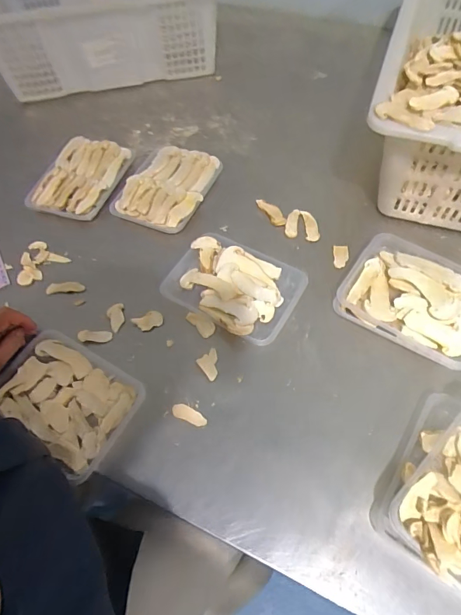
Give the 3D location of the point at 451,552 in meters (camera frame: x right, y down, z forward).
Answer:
(0.205, 0.227, 0.368)

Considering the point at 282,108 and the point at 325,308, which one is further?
the point at 282,108

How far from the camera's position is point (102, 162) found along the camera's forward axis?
681mm

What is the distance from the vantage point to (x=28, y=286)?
59.3 cm

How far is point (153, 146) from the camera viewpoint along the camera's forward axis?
2.386 feet

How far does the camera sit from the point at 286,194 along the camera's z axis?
0.661 meters

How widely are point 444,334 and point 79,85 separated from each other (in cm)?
78.7

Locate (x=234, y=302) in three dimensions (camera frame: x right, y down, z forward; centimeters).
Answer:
(0.5, -0.7, 54.6)

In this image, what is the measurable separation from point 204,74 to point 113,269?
502 millimetres

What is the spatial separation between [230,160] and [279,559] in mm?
604

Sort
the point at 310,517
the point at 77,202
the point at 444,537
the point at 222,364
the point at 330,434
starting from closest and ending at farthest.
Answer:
the point at 444,537
the point at 310,517
the point at 330,434
the point at 222,364
the point at 77,202

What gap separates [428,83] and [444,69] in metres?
0.045

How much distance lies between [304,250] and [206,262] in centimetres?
15.3

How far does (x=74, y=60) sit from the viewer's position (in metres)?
0.731

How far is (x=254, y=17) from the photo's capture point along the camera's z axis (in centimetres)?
93.3

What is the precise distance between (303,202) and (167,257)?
24.6 cm

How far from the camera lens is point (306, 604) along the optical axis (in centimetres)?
99.3

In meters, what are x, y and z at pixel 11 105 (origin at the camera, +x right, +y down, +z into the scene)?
(-0.447, -0.412, 0.811)

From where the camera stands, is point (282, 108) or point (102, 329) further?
point (282, 108)

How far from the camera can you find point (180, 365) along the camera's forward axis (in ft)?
1.724

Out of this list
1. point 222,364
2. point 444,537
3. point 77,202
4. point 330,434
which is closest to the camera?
point 444,537

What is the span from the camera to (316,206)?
2.142 ft

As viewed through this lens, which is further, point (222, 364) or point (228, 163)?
point (228, 163)
